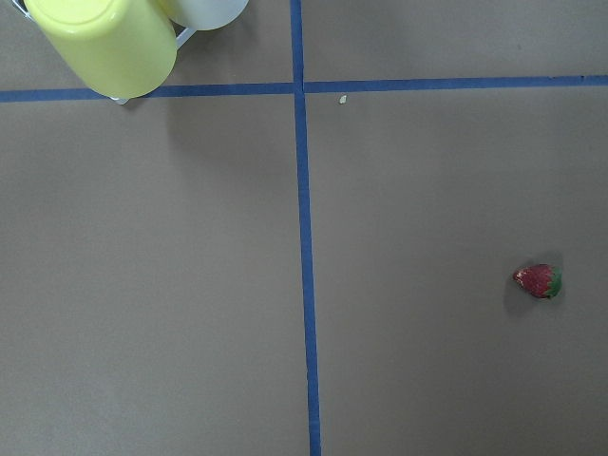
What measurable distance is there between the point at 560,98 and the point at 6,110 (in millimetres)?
498

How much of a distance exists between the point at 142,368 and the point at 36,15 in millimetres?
284

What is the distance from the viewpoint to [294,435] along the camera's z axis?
1.306ft

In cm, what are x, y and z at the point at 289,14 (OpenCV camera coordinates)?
(-1.4, -19.3, 39.5)

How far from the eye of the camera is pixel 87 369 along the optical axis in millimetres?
388

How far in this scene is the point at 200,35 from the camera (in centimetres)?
39.1

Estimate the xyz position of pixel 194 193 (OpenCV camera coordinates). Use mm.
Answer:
(-98, -33, 392)

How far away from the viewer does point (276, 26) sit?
15.53 inches

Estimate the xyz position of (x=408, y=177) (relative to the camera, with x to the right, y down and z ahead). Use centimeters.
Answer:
(9.5, -4.9, 40.2)

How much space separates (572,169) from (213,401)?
391 mm

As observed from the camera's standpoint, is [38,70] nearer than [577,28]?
Yes

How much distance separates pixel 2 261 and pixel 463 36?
0.457m

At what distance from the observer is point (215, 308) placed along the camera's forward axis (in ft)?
1.290

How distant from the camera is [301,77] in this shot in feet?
1.300

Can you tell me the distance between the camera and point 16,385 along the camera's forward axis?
1.262ft

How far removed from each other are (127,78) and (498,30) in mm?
327

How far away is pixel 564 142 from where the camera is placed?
409 mm

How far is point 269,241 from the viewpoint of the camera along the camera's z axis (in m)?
0.395

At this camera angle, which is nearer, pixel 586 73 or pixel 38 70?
pixel 38 70

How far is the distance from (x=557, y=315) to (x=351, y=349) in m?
0.195
